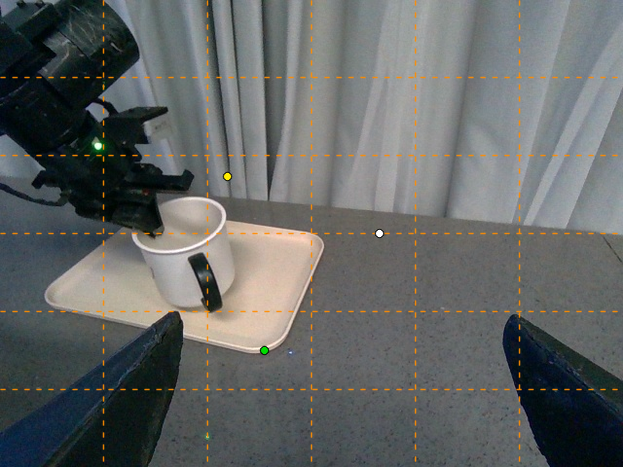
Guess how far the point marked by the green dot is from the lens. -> 401 mm
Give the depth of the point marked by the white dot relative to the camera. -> 608 mm
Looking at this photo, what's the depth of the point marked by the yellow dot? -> 708 mm
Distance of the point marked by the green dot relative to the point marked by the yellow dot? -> 398 mm
